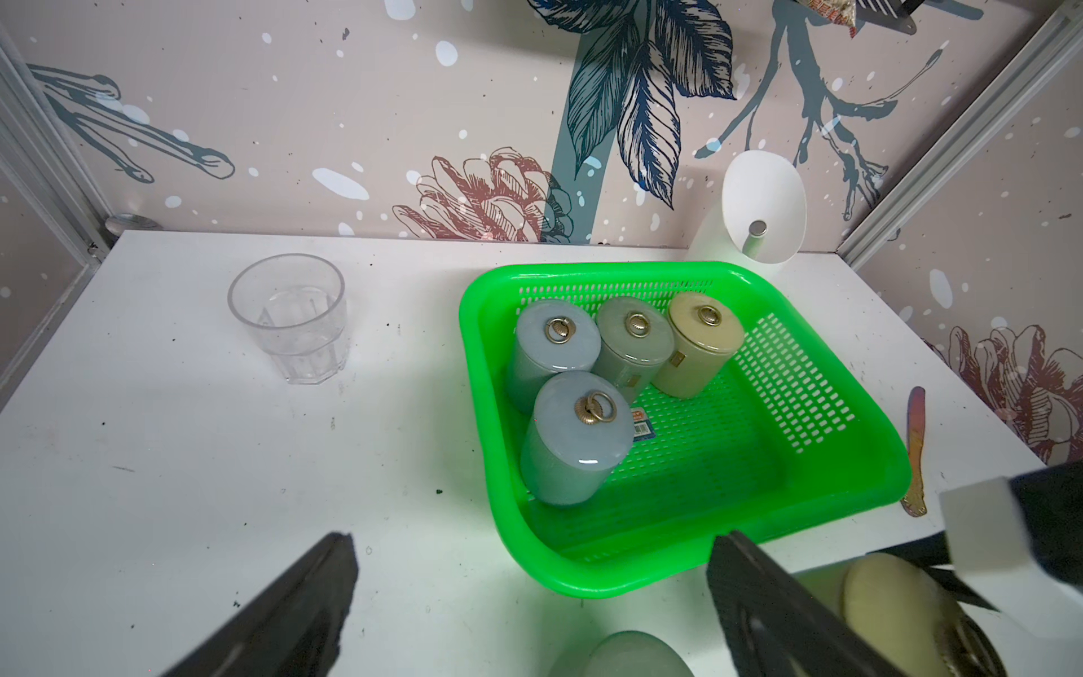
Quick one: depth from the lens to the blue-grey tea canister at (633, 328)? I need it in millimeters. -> approximately 356 millimeters
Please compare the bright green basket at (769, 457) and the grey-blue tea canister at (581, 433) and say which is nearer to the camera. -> the grey-blue tea canister
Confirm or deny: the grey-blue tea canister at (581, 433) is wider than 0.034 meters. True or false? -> true
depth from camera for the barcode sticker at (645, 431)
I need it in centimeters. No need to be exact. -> approximately 40 centimeters
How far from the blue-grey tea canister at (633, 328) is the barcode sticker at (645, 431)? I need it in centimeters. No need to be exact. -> approximately 11 centimeters
